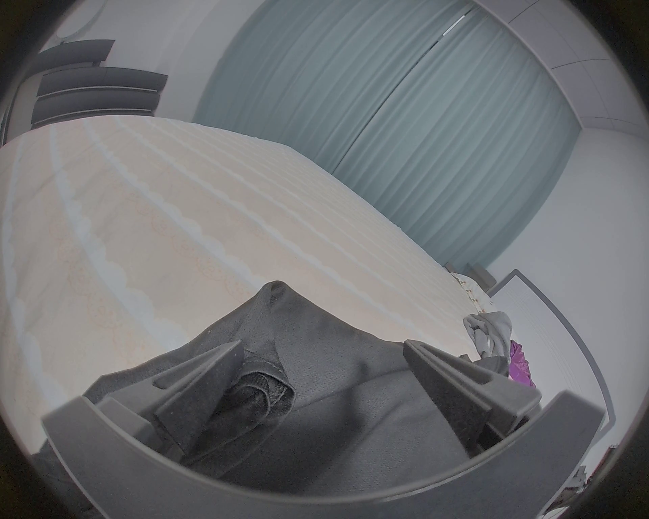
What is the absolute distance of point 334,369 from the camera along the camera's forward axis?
0.341 feet

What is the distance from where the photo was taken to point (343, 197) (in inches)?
26.49

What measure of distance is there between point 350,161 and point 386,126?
0.386 meters

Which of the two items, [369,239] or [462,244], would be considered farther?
[462,244]

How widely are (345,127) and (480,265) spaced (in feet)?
5.868

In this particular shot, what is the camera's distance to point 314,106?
1105mm

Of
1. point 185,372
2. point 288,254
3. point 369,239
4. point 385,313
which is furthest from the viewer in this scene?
point 369,239

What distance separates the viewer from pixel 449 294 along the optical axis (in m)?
0.583

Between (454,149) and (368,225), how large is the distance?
123.0cm

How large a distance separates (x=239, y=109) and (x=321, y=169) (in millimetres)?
1156

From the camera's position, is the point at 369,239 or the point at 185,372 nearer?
the point at 185,372

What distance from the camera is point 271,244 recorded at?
0.618ft

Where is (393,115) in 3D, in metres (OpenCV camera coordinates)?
(0.512, -1.065, 1.014)

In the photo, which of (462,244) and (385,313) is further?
(462,244)

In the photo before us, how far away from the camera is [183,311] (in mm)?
87

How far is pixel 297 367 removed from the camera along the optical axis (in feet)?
0.309

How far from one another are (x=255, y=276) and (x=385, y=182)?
1387 mm

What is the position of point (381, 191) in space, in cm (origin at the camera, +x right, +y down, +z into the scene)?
(45.5, -54.1, 130.1)

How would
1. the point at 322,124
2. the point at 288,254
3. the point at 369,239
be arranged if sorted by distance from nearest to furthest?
the point at 288,254 < the point at 369,239 < the point at 322,124

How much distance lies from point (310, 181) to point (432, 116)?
1.242 m

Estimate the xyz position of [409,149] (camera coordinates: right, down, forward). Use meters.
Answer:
(0.642, -0.826, 1.111)

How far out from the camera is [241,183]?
9.95 inches

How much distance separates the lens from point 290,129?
4.019ft
